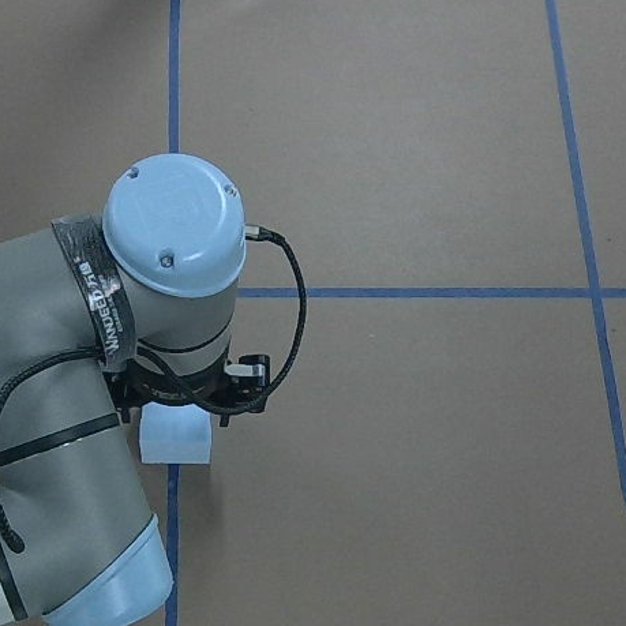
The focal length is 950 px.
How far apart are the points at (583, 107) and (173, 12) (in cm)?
43.7
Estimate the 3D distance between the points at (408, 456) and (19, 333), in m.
0.451
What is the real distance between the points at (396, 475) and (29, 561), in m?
0.427
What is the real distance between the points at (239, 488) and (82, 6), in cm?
55.8
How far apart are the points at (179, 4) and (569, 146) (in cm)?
43.2
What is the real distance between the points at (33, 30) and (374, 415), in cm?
54.7
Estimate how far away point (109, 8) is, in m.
1.018
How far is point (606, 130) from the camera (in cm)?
97.1
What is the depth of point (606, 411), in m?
0.862
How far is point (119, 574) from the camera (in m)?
0.508
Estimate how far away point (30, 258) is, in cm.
51.0
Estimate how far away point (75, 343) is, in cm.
51.7
